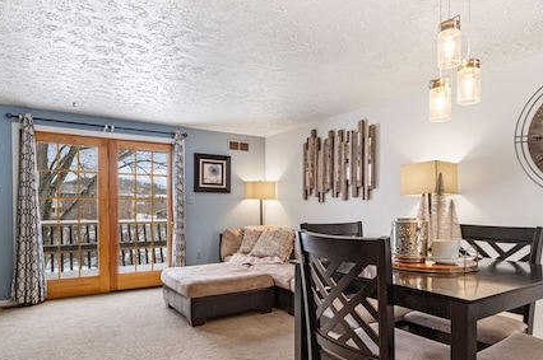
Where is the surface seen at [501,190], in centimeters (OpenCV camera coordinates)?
(193, 9, 292)

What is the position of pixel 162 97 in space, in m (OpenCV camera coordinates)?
(-1.17, -0.88, 4.01)

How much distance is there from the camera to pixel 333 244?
1.26m

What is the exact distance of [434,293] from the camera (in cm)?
117

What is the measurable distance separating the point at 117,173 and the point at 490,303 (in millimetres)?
4826

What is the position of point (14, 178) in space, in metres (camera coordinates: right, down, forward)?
(-3.01, 0.00, 4.38)

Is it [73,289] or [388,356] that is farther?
[73,289]

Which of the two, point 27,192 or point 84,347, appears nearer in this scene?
point 84,347

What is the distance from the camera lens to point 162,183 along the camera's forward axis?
5.40 m

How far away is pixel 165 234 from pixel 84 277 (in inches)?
46.0

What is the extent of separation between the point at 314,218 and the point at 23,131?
3729mm

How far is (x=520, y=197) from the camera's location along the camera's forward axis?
110 inches

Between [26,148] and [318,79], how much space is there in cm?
349

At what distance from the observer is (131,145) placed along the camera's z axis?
5.15 meters

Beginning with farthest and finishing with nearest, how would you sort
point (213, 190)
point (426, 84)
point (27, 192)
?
point (213, 190), point (27, 192), point (426, 84)

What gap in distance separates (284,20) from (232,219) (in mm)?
3954

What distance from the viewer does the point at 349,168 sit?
4.43m

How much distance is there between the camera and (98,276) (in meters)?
4.83

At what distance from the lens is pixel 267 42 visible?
265 centimetres

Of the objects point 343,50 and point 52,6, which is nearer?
point 52,6

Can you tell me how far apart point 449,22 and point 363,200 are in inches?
111

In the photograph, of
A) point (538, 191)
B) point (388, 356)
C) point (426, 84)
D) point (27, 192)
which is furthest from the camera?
point (27, 192)

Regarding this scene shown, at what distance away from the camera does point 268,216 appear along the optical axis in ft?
19.8
